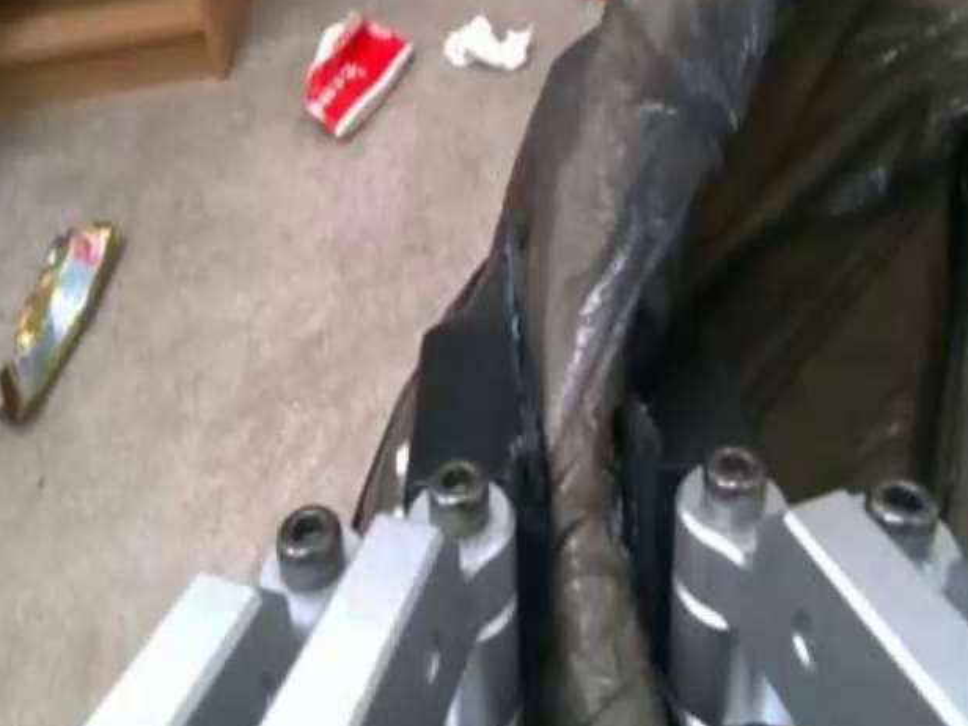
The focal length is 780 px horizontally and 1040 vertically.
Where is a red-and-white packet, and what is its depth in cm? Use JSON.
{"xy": [360, 62], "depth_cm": 97.2}
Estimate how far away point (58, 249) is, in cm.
81.6
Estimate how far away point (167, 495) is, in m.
0.654
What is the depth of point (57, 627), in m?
0.589
